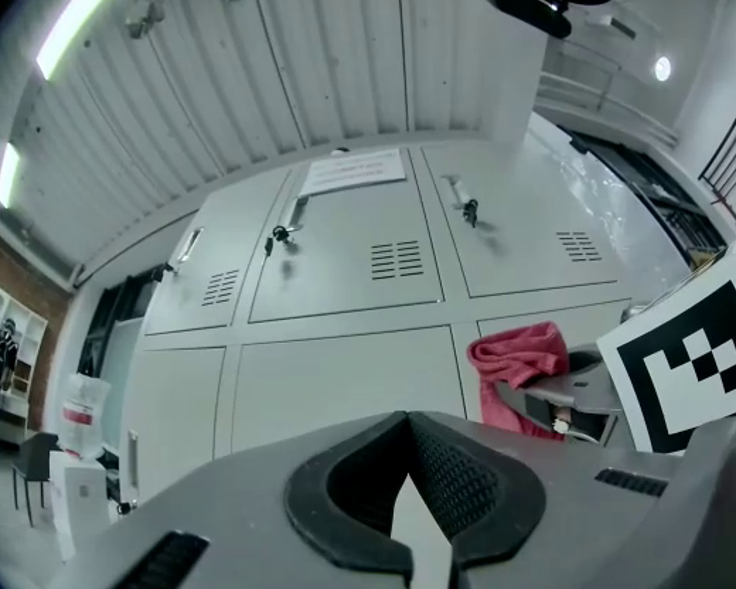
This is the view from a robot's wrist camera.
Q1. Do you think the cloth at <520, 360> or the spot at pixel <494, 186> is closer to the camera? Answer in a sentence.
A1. Between the cloth at <520, 360> and the spot at pixel <494, 186>, the one that comes first in depth is the cloth at <520, 360>.

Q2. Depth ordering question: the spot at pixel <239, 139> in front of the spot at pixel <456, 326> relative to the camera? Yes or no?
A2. no

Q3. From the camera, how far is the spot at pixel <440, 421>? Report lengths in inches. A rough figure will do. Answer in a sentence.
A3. The spot at pixel <440, 421> appears at a camera distance of 3 inches.

